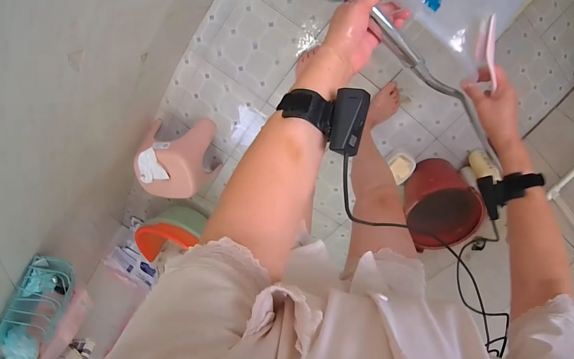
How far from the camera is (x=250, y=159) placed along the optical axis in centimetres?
30.2

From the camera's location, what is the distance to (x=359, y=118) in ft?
1.010

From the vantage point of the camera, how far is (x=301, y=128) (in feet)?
1.025

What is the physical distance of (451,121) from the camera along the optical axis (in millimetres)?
1050

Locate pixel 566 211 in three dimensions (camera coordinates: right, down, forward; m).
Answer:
(0.847, 0.116, 0.650)

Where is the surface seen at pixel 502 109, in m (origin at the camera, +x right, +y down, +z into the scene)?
(0.324, -0.106, 0.372)

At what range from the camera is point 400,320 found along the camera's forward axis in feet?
0.744

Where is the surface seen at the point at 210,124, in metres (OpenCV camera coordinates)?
(-0.322, -0.222, 1.227)

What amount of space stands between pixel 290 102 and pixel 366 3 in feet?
0.539

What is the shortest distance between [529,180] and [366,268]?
0.299m

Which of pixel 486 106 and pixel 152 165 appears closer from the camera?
pixel 486 106

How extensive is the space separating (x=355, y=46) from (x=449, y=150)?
0.944m

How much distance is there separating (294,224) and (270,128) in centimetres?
10.2

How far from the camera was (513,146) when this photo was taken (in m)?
0.355

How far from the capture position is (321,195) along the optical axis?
132.9cm

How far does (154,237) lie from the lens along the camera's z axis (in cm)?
134.3

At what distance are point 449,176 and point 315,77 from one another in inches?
39.76

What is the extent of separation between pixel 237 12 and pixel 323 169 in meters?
0.704

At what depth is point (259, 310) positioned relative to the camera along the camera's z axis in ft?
0.659
